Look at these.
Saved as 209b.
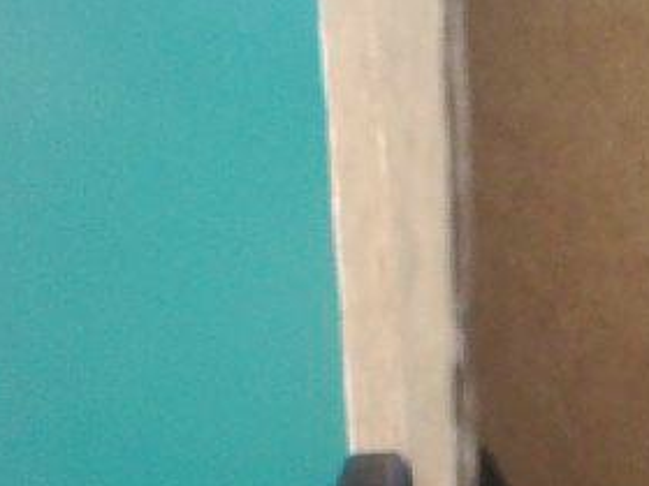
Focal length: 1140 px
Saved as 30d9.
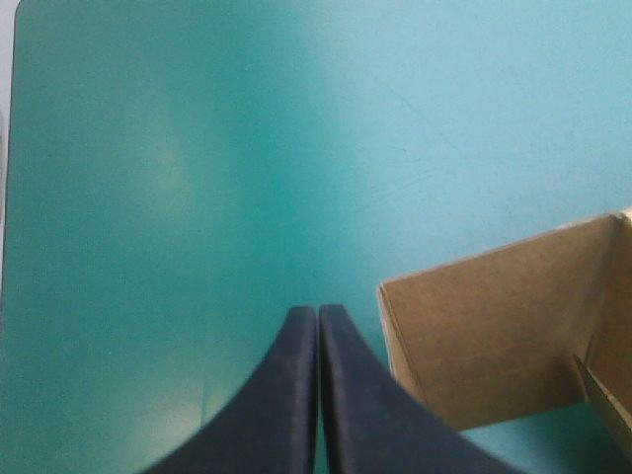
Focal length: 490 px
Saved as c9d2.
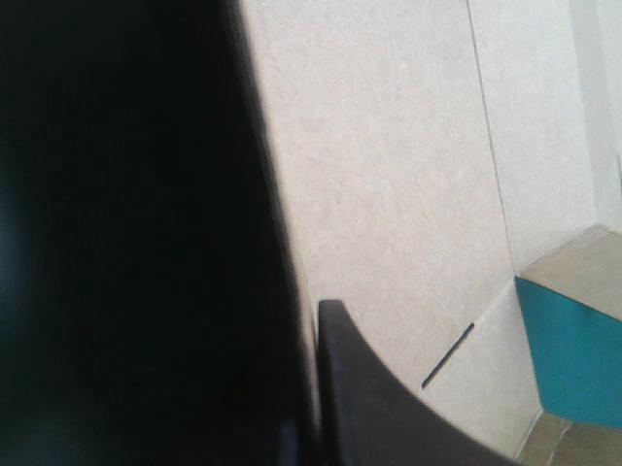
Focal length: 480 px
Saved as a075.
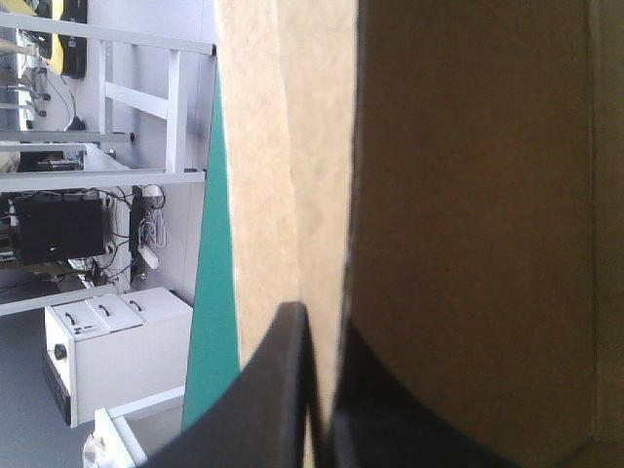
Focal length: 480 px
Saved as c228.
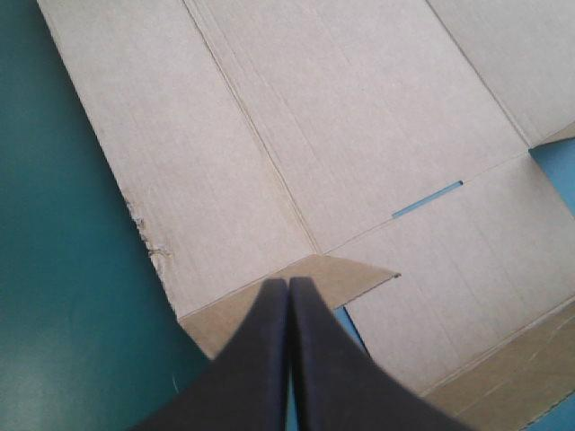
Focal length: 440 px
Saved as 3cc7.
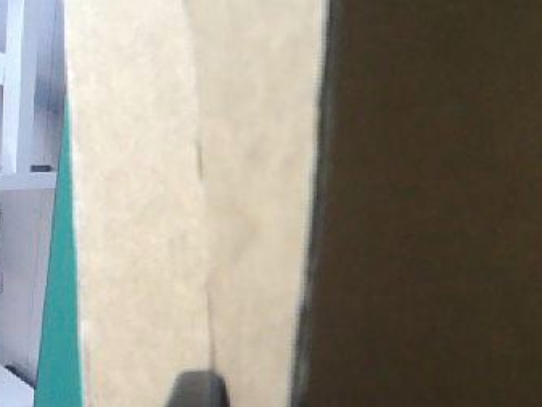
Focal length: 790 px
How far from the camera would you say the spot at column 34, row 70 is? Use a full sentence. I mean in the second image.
The spot at column 34, row 70 lies at roughly 21.4 in from the camera.
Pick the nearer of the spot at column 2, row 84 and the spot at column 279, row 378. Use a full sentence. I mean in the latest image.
Checking the spot at column 2, row 84 against the spot at column 279, row 378, the one with less depth is the spot at column 279, row 378.
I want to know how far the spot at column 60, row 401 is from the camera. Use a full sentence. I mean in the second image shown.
The spot at column 60, row 401 has a depth from the camera of 16.6 in.
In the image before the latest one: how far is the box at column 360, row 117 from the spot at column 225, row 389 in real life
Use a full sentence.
The spot at column 225, row 389 and the box at column 360, row 117 are 10.7 in apart.
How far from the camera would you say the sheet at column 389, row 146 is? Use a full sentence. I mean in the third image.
The sheet at column 389, row 146 has a depth from the camera of 9.0 in.
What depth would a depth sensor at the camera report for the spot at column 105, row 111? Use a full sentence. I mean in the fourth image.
The spot at column 105, row 111 appears at a camera distance of 135.9 in.
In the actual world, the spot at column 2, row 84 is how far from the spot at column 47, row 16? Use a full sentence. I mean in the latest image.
From the spot at column 2, row 84 to the spot at column 47, row 16 it is 10.9 in.
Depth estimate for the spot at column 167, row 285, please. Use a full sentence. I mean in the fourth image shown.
The photo places the spot at column 167, row 285 at a depth of 120.8 in.
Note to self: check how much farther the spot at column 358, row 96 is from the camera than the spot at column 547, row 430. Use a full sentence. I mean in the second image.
How much farther the spot at column 358, row 96 is than the spot at column 547, row 430 from the camera: 4.6 in.
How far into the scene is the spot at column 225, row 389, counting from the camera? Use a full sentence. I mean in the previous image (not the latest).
From the lens, the spot at column 225, row 389 is about 2.7 in away.
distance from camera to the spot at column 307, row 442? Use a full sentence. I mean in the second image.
The z-distance from the camera to the spot at column 307, row 442 is 2.9 in.
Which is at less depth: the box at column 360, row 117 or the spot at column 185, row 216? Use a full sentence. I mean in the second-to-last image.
Weighing the box at column 360, row 117 against the spot at column 185, row 216 for camera distance, the nearer is the spot at column 185, row 216.
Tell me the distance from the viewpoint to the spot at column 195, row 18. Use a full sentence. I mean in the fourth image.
The photo places the spot at column 195, row 18 at a depth of 98.3 in.
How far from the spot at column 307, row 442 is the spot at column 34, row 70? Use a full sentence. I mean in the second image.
Measured point to point, the spot at column 34, row 70 and the spot at column 307, row 442 are 23.3 in apart.
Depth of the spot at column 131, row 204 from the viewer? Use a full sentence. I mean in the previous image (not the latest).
The estimated depth of the spot at column 131, row 204 from the camera is 10.7 in.
